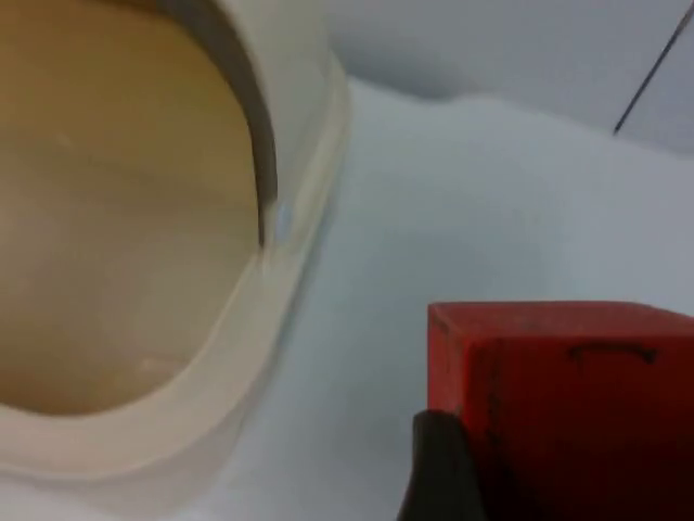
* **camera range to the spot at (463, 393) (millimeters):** 110
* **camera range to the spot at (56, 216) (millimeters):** 434
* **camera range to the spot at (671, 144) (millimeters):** 536
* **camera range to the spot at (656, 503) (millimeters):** 105
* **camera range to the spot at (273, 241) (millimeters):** 274
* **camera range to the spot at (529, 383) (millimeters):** 107
